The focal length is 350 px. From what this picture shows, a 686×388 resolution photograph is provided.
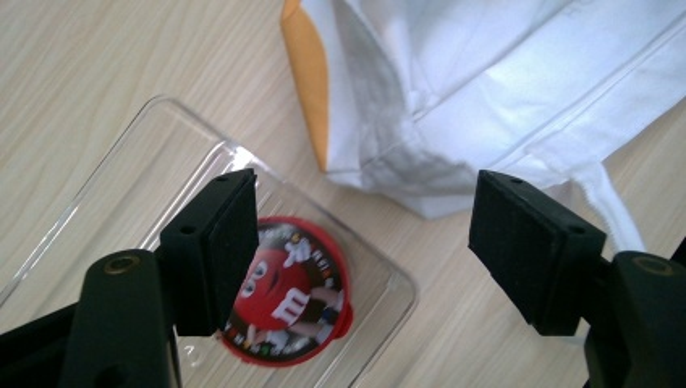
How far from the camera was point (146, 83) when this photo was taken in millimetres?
254

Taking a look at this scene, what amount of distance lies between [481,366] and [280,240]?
0.506ft

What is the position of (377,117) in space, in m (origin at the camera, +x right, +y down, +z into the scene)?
(0.015, -0.034, 0.153)

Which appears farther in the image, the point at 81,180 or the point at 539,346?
the point at 81,180

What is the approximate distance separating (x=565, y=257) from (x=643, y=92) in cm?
19.3

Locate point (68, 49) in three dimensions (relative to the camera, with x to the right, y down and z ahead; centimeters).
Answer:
(-20.7, -10.9, 26.3)

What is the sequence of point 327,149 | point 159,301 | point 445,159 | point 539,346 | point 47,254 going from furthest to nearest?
point 47,254, point 539,346, point 327,149, point 445,159, point 159,301

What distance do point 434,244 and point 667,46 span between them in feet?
0.569

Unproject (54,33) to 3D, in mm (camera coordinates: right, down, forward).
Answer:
(-220, -123, 265)

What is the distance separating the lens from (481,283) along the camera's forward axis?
0.722 feet

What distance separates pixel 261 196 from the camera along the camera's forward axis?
0.239m

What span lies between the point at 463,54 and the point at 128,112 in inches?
9.43

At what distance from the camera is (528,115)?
8.11 inches

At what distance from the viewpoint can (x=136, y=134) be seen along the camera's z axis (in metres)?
0.251

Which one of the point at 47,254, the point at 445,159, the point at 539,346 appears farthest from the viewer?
the point at 47,254

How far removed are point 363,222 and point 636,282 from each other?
173 mm

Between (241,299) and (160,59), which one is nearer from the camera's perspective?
(241,299)

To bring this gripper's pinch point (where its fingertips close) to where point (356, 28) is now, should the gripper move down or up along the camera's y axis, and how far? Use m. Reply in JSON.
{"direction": "up", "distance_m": 0.079}

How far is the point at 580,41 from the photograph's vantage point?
0.209 metres

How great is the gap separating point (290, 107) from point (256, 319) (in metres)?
0.147

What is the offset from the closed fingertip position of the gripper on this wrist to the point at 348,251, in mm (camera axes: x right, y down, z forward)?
(-6, 30, 116)

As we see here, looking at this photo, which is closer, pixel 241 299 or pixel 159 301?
pixel 159 301

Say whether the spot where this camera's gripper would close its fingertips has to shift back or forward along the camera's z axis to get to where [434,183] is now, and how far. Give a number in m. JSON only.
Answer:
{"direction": "forward", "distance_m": 0.044}

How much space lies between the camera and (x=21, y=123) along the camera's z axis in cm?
26.0

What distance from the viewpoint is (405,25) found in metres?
0.211

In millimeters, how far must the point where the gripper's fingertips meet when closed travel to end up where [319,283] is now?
51

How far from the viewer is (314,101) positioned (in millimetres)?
193
